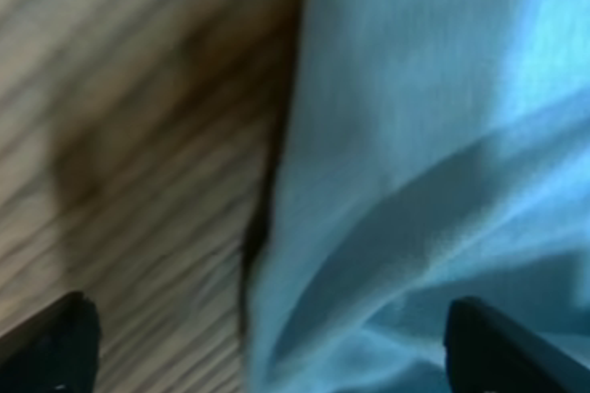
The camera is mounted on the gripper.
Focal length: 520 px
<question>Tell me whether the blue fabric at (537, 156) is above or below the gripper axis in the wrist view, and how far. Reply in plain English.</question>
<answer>Around 0.02 meters up, I think.</answer>
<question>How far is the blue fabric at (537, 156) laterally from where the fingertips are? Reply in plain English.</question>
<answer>Best guess: 0.06 meters to the right.</answer>
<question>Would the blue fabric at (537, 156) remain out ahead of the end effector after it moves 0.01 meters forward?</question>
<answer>Yep.</answer>
